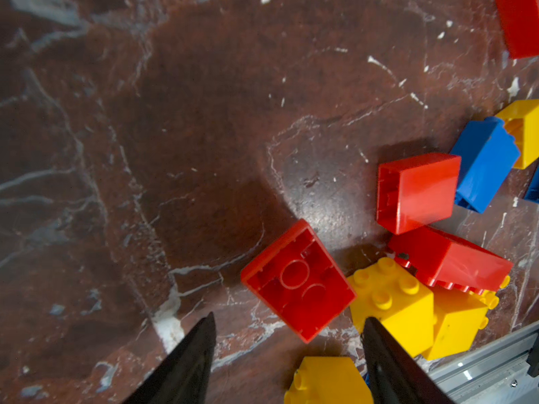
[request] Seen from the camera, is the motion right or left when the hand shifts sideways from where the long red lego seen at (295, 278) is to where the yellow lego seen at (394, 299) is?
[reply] right
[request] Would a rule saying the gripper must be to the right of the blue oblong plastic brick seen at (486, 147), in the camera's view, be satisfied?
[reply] no
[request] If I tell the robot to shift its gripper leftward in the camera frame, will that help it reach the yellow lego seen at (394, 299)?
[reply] no
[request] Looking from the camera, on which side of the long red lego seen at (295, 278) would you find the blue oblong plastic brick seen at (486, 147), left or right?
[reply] right
